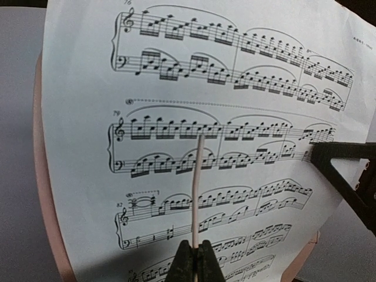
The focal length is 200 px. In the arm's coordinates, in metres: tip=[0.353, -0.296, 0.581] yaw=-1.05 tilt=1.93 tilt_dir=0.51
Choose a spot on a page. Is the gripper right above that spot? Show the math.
Page: pixel (235, 112)
Spot straight below the gripper: (195, 249)
Error right in the picture ~ 0.020 m
Error up in the picture ~ 0.006 m
Picture right, in the arm's axes = (cos(yaw), sin(yaw)) = (cos(-1.05), sin(-1.05)) = (0.498, -0.867)
Picture up, in the arm's axes = (-sin(yaw), cos(yaw)) = (0.867, 0.498)
Move = error right * picture right + error up * picture up = 0.020 * (0.498, -0.867) + 0.006 * (0.867, 0.498) = (0.015, -0.014) m
Goal = tip + move = (0.353, -0.296) + (0.015, -0.014) = (0.368, -0.310) m
Length of the move = sqrt(0.015**2 + (-0.014)**2) = 0.021 m
Lined up (within 0.02 m)? 0.021 >= 0.02, so no
